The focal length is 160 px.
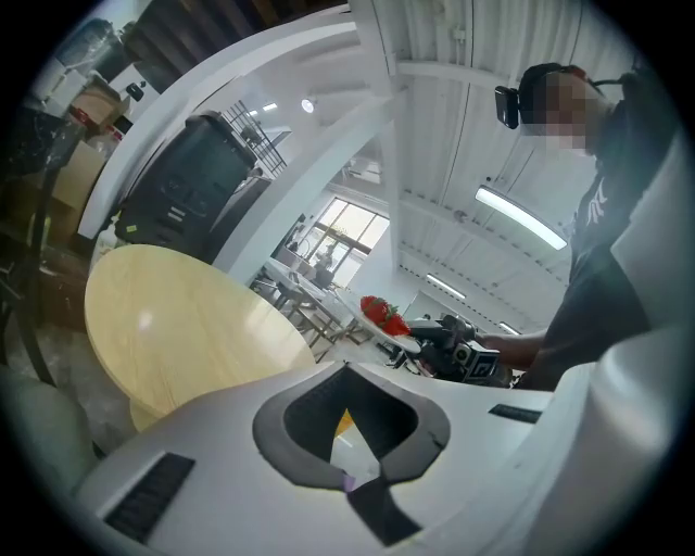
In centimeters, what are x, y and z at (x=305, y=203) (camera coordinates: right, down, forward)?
(-27.9, -49.5, 100.4)

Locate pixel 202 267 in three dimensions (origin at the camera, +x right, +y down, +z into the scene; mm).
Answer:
(-449, -35, 409)

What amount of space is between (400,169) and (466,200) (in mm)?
992

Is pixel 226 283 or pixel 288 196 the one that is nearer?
pixel 226 283

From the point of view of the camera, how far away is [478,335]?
9.69 inches

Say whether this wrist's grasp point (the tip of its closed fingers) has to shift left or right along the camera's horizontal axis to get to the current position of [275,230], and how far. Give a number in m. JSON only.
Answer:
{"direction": "left", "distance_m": 0.455}

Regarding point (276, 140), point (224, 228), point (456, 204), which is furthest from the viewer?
point (276, 140)

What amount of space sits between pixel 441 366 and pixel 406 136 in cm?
225.1

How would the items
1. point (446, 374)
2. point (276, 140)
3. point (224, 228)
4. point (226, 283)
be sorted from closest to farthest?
point (446, 374) < point (226, 283) < point (224, 228) < point (276, 140)

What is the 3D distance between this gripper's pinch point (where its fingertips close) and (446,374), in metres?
0.233

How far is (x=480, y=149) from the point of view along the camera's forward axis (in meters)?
1.114

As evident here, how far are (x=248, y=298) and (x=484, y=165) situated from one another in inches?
91.09

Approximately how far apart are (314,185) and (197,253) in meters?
0.908

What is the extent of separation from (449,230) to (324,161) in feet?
8.328

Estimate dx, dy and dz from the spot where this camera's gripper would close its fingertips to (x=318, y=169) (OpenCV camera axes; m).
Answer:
(-0.195, -0.746, 0.811)

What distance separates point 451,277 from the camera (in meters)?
3.695

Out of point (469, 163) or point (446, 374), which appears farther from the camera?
point (469, 163)

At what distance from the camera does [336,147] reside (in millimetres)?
905

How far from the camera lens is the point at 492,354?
0.196m

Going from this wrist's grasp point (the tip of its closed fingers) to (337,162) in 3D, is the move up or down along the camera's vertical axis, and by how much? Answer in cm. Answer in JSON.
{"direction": "up", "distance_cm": 86.0}

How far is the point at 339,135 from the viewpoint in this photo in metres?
0.897

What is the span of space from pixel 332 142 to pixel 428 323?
1.172 meters

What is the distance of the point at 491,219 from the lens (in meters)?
1.800

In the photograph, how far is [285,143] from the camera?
3.962 meters

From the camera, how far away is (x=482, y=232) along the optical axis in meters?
2.012

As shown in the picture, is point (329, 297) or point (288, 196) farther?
point (329, 297)

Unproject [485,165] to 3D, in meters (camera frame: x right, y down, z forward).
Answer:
(1.462, -1.207, 1.227)
